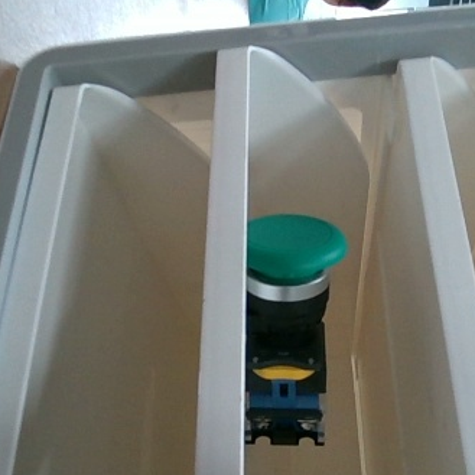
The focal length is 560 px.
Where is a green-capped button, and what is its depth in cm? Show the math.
Location: (289, 247)
Endpoints: (247, 249), (347, 249)
Size in the image = 347 − 247 = 100 px
Physical size ≈ 3.1 cm
Distance from the camera = focal length × physical size ÷ size in the image = 560 × 3.1 ÷ 100 = 17.4 cm
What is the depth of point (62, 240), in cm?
19.0
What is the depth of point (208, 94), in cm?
22.2
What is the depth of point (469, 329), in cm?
15.7
